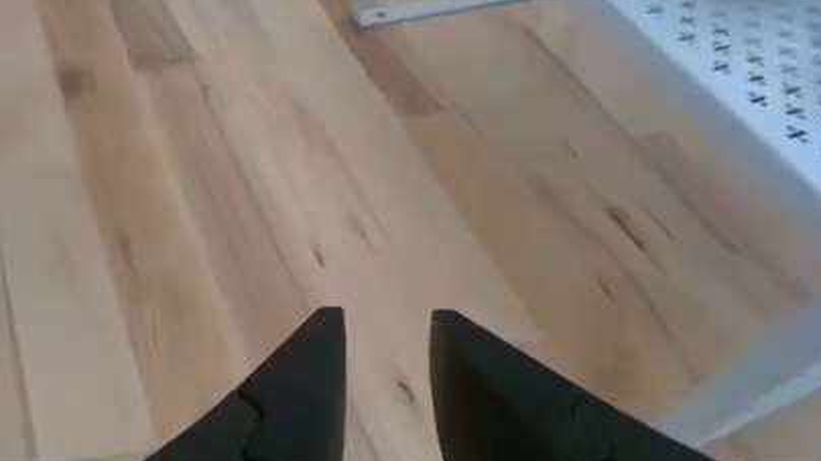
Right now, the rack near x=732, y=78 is seventeen centimetres from the gripper tips.
